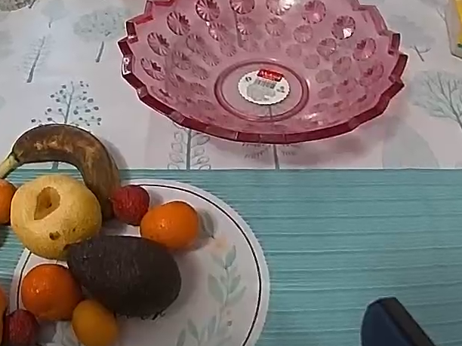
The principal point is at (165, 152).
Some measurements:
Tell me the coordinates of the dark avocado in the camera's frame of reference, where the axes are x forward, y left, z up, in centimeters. 30.7, 2.5, -7.4
